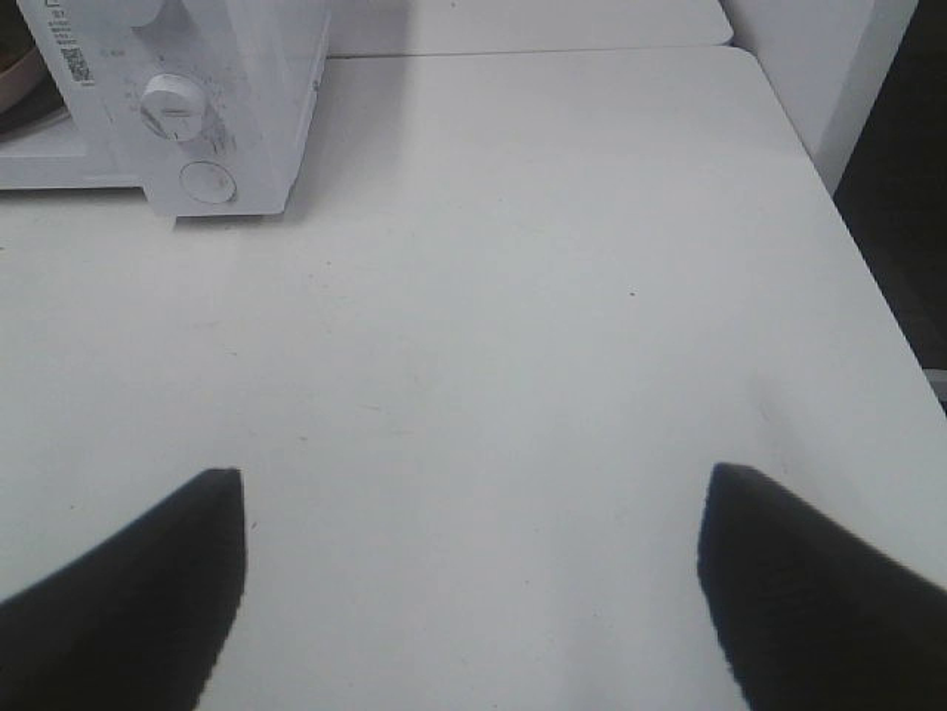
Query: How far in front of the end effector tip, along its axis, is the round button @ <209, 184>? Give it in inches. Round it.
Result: 16
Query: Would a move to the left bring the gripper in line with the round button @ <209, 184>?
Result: yes
